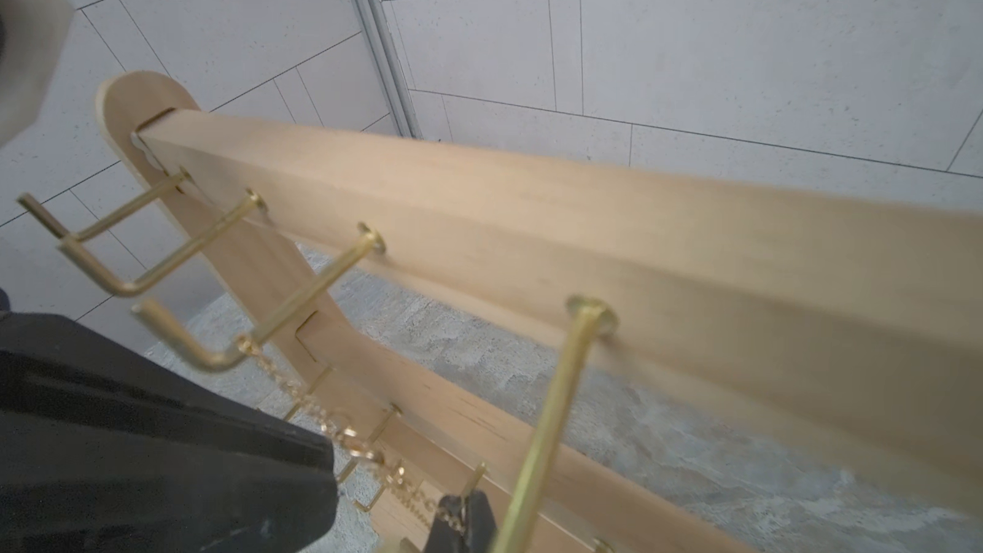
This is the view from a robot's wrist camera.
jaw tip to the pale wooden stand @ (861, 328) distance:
85 mm.
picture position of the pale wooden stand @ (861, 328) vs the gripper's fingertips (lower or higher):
Higher.
